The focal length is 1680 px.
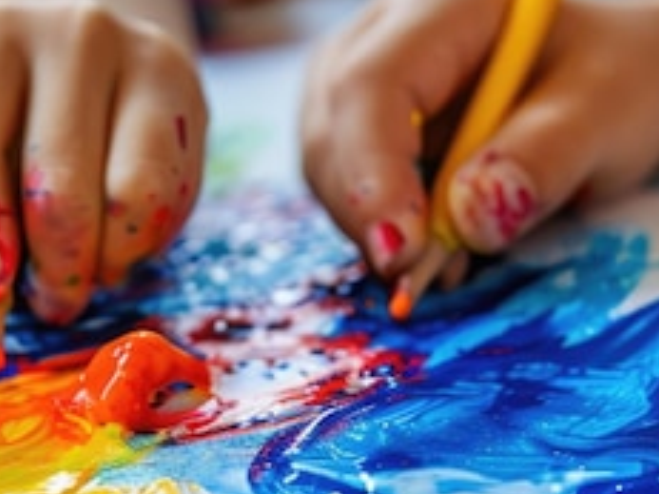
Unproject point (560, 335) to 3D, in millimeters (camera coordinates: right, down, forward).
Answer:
(68, 26, 497)

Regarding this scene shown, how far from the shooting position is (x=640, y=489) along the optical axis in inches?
15.4

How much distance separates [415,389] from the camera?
46 cm

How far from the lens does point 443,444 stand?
0.42m

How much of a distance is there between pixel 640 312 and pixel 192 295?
0.48 ft

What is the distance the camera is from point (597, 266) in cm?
55

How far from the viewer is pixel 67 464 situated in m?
0.43

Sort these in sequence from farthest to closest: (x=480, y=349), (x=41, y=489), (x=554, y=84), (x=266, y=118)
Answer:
(x=266, y=118) > (x=554, y=84) > (x=480, y=349) > (x=41, y=489)

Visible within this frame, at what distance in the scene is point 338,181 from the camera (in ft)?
1.81

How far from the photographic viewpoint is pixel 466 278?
1.81ft

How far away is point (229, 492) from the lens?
1.33 ft

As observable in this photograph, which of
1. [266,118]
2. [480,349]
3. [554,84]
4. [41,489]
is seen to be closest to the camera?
[41,489]

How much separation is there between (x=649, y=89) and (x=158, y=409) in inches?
9.5

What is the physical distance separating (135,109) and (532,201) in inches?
5.2

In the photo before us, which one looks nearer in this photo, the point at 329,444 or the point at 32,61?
the point at 329,444

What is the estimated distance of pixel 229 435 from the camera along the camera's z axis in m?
0.44

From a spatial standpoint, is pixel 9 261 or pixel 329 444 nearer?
pixel 329 444

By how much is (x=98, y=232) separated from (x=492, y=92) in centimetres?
14

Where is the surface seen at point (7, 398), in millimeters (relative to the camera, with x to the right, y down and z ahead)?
(-92, 43, 474)

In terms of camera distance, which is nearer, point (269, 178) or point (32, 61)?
point (32, 61)

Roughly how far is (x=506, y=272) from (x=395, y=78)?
74 mm

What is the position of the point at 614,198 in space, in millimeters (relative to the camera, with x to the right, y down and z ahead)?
(103, -17, 610)

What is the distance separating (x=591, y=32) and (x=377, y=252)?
0.44 ft
